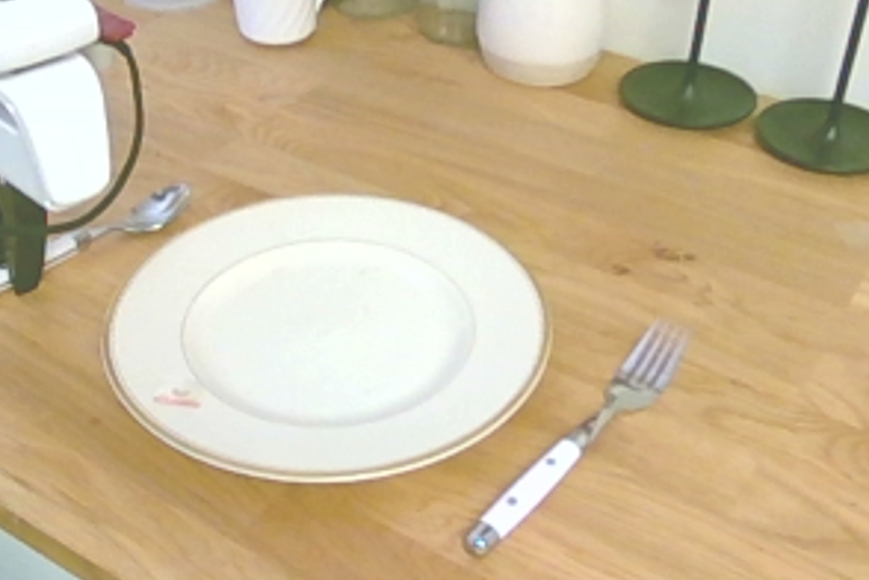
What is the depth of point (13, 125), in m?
0.60
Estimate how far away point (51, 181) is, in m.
0.59
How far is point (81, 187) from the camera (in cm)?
60.9
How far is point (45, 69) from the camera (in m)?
0.58
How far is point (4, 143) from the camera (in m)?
0.62
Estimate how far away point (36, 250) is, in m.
0.69
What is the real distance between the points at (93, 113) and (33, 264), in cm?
13.8
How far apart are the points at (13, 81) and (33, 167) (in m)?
0.05
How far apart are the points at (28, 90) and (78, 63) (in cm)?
3.2
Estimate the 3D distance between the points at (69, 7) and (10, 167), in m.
0.10
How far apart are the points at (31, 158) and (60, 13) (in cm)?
7.6
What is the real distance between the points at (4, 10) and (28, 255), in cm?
16.8
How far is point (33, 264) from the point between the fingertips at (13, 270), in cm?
3.8
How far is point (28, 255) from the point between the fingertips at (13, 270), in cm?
4.5
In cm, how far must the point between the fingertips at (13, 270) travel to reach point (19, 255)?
4.8
